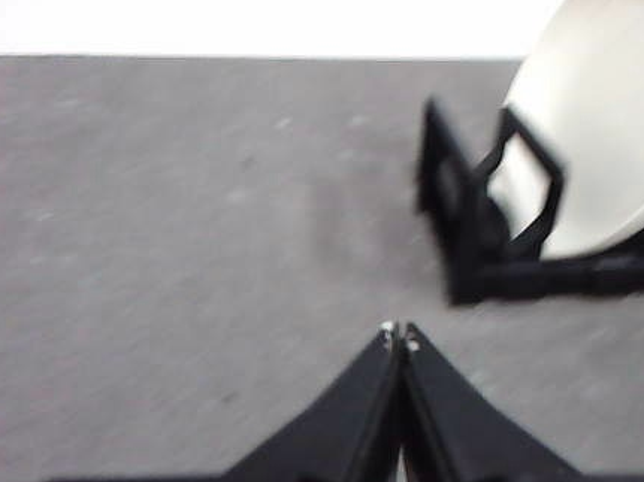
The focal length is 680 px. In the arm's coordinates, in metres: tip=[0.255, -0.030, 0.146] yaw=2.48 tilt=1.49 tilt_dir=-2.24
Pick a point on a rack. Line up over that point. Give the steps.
Rack: at (489, 261)
Going straight down, the gripper lands: below the picture
Gap right in the picture ~ 0.059 m
Gap up in the picture ~ 0.226 m
Picture right, in the arm's axes = (cos(yaw), sin(yaw)) = (cos(2.48), sin(2.48)) = (-0.789, 0.614)
Picture up, in the arm's axes = (-sin(yaw), cos(yaw)) = (-0.614, -0.789)
Move = gap right * picture right + gap up * picture up = 0.059 * (-0.789, 0.614) + 0.226 * (-0.614, -0.789) = (-0.185, -0.142) m
Goal = tip + move = (0.255, -0.030) + (-0.185, -0.142) = (0.070, -0.172) m
Length of the move = sqrt((-0.185)**2 + (-0.142)**2) = 0.233 m
Lined up to begin with (within 0.02 m)? 0.233 >= 0.02, so no
